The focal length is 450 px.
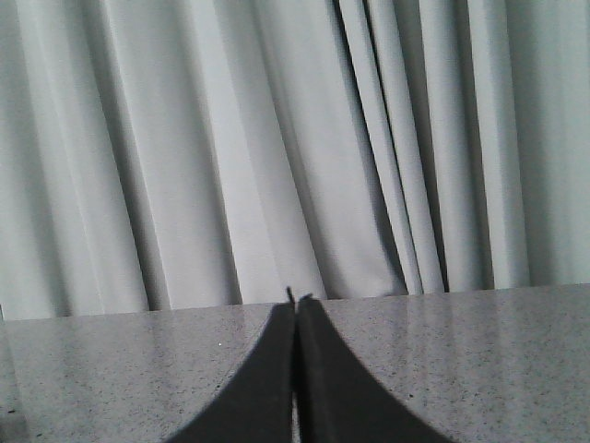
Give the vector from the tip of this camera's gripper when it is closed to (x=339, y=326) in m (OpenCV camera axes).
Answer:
(0.049, 0.107, 0.433)

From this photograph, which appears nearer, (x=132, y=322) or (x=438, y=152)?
(x=438, y=152)

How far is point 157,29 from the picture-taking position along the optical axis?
67.6cm

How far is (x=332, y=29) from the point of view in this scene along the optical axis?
61.7cm

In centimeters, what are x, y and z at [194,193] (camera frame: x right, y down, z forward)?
(-16.1, -2.9, 70.3)

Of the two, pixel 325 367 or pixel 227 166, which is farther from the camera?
pixel 227 166

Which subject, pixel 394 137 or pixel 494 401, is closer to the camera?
pixel 494 401

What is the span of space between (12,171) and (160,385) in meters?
0.50

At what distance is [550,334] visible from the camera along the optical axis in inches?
17.98

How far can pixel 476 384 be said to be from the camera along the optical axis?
385mm

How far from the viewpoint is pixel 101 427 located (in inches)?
15.54

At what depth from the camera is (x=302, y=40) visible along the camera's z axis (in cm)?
64.1

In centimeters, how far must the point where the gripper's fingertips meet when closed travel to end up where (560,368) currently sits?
36.9

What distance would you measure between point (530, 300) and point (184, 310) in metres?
0.48

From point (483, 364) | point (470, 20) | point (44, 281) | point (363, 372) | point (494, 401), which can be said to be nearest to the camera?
point (363, 372)

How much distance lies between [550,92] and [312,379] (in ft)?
2.06

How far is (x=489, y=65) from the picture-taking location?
56.8 cm

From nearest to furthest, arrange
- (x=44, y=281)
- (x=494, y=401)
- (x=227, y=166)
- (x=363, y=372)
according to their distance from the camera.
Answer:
(x=363, y=372)
(x=494, y=401)
(x=227, y=166)
(x=44, y=281)

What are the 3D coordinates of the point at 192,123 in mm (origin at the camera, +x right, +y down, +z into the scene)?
(-164, -137, 698)

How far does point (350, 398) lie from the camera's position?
72 millimetres

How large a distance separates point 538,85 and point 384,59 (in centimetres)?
20.0

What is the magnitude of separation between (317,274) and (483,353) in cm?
28.7

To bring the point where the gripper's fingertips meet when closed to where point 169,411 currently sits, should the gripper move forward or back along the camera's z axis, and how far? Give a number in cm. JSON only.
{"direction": "forward", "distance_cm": 29.1}

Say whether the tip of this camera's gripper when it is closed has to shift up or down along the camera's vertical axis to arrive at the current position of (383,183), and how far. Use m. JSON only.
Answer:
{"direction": "up", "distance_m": 0.073}

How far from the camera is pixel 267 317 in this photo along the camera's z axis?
2.011 feet

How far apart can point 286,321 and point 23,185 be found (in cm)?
79.5

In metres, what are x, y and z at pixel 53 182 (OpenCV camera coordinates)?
(-0.419, -0.051, 0.777)
